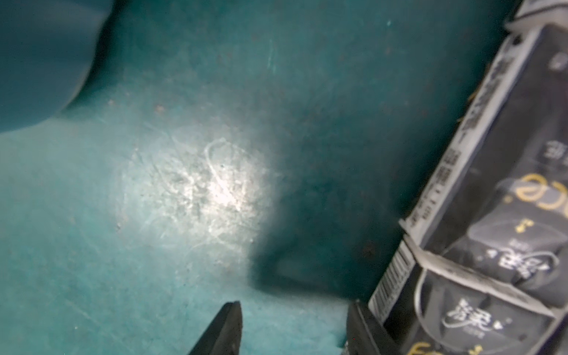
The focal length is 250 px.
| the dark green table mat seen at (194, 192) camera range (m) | 0.102 |
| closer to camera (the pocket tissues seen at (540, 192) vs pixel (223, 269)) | pocket tissues seen at (540, 192) |
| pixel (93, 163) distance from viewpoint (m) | 0.102 |
